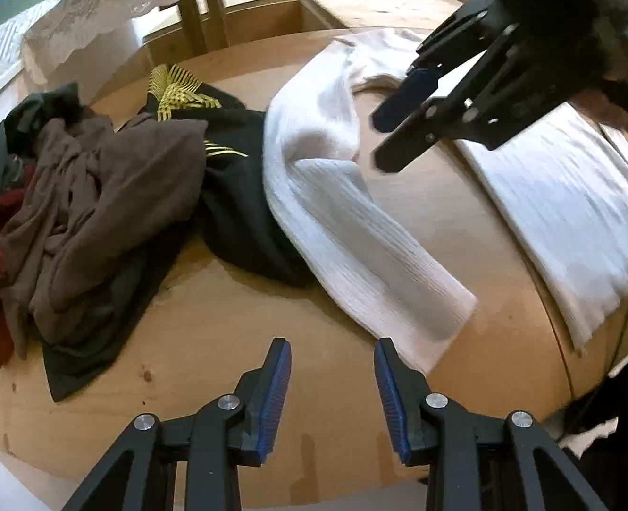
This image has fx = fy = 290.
Quick one: the spot at pixel (275, 383) nearer the lens than the wooden table seen at (223, 327)? Yes or no?
Yes

Quick one: the white ribbed sweater seen at (338, 214) nearer the lens than the spot at pixel (418, 184)? Yes or no?
Yes

Quick one: the spot at pixel (424, 455) nearer the lens than the spot at pixel (90, 312)? Yes or no?
Yes

Quick one: the spot at pixel (119, 283) nearer the lens than the spot at pixel (449, 429)? Yes or no?
No

What's the distance to the spot at pixel (256, 48) from the camera position in meters?
0.444 metres

Let me check the distance from the spot at pixel (424, 455) to the white ribbed sweater seen at (338, 214). Measure in meters.
0.157 metres

How far do you reckon the spot at pixel (119, 283) is from the wooden table seen at (223, 327) in meters?
0.091 metres

